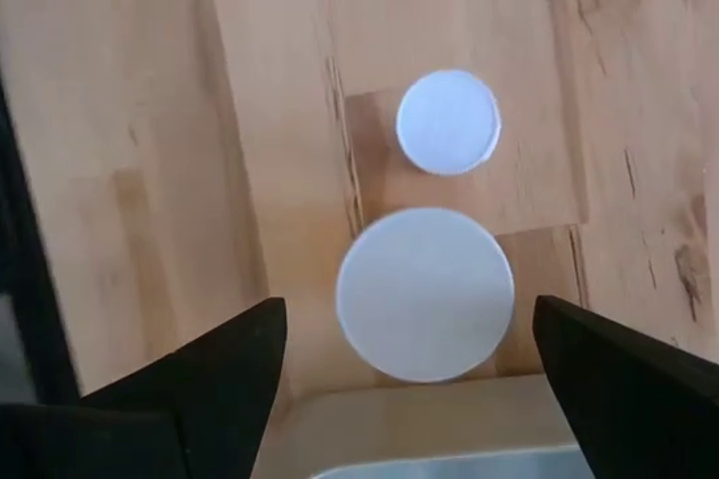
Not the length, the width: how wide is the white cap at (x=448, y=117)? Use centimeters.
Approx. 2.5 centimeters.

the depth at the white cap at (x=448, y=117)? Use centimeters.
Approx. 10.5 centimeters.

